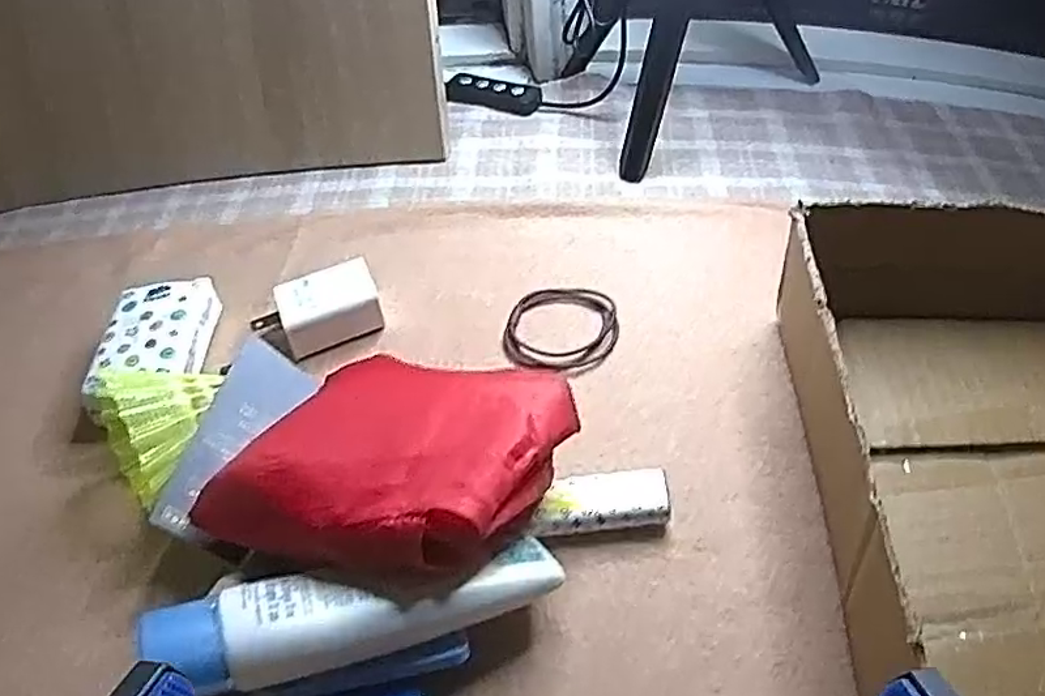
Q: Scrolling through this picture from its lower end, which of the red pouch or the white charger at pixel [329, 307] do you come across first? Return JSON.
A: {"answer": "the red pouch"}
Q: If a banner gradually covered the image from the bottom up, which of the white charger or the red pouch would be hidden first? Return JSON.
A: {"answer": "the red pouch"}
